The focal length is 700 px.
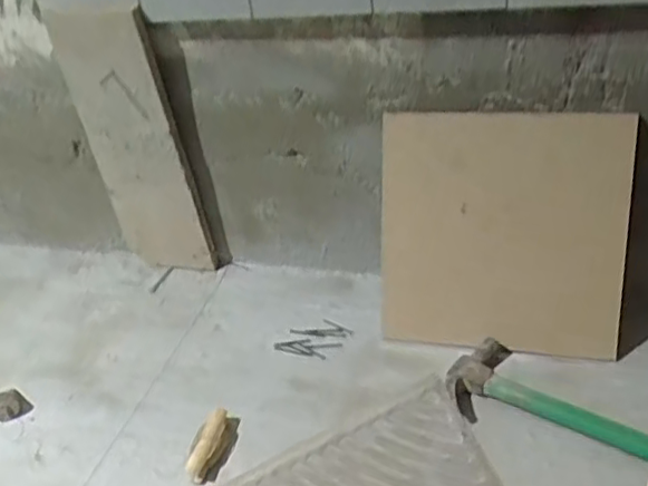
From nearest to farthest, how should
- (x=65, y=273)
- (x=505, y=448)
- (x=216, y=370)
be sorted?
(x=505, y=448) < (x=216, y=370) < (x=65, y=273)

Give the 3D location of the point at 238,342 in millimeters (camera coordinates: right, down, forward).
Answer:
(-119, 138, 961)

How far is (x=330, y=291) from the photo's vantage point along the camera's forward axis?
1023 millimetres

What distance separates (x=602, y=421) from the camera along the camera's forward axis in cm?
74.9

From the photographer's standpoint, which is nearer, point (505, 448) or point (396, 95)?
point (505, 448)

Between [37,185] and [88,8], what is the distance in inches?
13.43

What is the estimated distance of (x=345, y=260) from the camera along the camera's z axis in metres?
1.034

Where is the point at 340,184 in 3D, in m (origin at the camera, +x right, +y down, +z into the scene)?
(0.023, -0.079, 0.950)

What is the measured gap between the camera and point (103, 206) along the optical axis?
110.7cm

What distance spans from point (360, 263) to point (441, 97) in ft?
0.912

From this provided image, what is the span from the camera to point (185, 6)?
88.8cm

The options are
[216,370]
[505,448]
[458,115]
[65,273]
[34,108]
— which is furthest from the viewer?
[65,273]

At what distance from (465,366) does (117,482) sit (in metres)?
0.429

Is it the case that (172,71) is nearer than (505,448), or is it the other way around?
(505,448)

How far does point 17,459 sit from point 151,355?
0.212m

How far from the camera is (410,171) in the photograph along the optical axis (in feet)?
2.915

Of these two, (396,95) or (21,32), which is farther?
(21,32)

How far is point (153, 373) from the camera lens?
3.048 ft

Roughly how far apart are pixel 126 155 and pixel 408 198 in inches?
16.18

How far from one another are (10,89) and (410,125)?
0.603 meters

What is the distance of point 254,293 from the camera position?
1.061m

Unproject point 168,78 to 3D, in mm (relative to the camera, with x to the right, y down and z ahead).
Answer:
(-210, -222, 957)

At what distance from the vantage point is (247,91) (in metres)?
0.954
